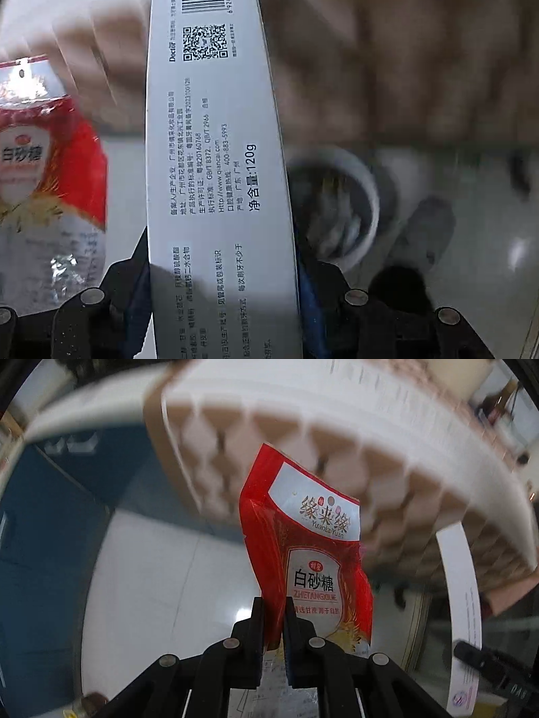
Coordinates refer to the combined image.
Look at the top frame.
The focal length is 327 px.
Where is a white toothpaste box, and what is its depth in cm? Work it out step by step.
Position in the image: (221, 164)
Edges: (147, 215), (290, 204)
Apparent span = √((290 - 147)² + (215 - 204)²) = 143 px
True span ≈ 4.2 cm
Depth = focal length × true span / apparent span = 327 × 4.2 / 143 = 9.6 cm
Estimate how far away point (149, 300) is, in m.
0.086
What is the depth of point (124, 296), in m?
0.075
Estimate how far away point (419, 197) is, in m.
0.693
